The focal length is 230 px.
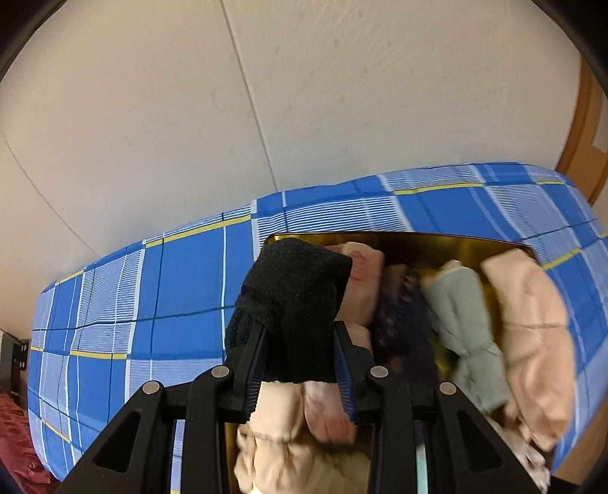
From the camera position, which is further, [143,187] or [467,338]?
[143,187]

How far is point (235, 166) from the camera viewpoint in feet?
0.914

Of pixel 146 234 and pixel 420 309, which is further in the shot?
pixel 146 234

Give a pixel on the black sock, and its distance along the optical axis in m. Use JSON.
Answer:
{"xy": [293, 304], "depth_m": 0.102}

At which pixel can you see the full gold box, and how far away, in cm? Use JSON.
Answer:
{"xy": [399, 243], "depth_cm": 19.3}

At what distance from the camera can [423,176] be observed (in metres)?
0.296

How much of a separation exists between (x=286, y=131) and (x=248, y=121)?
0.048m

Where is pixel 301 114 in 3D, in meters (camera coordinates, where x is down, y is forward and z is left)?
(-0.177, 0.238, -0.002)

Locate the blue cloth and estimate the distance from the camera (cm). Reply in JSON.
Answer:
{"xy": [133, 304], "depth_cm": 25.9}

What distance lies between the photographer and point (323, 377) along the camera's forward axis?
107mm

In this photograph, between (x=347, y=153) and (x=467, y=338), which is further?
(x=347, y=153)

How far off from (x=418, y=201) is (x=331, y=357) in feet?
0.830

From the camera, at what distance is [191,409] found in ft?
0.174

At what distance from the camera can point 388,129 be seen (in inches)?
10.30

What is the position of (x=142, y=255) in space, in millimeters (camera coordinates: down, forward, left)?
(-15, 301, 237)

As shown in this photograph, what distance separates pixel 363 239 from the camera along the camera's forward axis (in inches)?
7.75

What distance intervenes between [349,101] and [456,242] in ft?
0.657

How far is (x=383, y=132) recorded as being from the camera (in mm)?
265

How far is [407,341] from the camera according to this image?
14.7cm

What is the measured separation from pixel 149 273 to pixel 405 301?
1.014 feet
